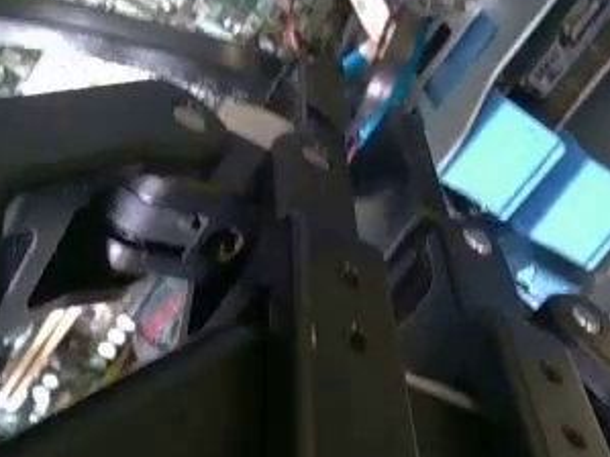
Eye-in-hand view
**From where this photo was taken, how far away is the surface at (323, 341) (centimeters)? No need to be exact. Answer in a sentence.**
The range from the camera to the surface at (323, 341) is 8 cm.

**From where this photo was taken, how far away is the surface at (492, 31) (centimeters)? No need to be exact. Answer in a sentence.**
The range from the camera to the surface at (492, 31) is 22 cm.

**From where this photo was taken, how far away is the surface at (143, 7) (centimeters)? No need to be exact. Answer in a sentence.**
The range from the camera to the surface at (143, 7) is 31 cm.

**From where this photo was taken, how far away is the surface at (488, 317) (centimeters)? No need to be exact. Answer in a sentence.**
The range from the camera to the surface at (488, 317) is 10 cm.

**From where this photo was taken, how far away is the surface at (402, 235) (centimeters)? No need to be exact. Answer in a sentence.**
The range from the camera to the surface at (402, 235) is 13 cm.

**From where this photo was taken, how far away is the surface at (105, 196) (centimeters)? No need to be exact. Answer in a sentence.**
The range from the camera to the surface at (105, 196) is 10 cm.

